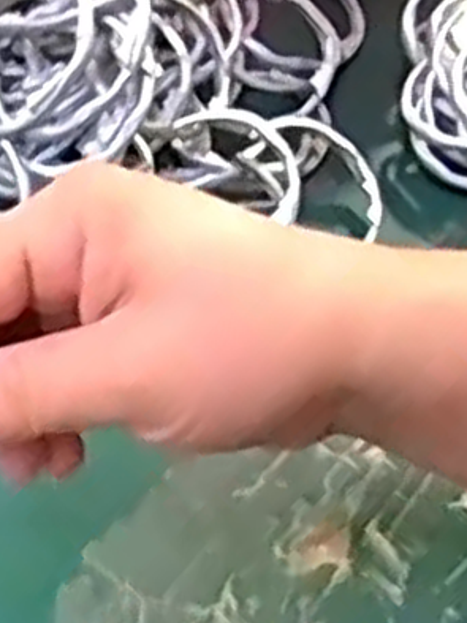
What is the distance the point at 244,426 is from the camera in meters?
0.253

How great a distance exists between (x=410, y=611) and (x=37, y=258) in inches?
6.15

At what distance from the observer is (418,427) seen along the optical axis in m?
0.278

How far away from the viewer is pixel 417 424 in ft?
0.911

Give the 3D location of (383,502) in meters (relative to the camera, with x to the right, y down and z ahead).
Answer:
(0.044, 0.057, 0.357)

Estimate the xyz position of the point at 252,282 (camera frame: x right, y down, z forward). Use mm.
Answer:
(4, -6, 250)

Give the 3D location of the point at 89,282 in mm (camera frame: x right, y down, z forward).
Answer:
(-32, -7, 257)

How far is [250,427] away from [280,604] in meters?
0.100

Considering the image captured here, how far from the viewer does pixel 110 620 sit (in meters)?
0.330

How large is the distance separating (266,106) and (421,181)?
6.8 centimetres

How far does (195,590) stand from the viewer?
0.336 metres

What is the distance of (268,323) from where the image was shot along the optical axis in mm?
251

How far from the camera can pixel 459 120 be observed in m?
0.436

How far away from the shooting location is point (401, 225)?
0.422 metres

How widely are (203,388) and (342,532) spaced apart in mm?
120

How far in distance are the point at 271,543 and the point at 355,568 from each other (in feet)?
0.081

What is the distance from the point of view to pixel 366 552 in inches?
13.67

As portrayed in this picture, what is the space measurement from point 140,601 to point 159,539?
0.020 metres
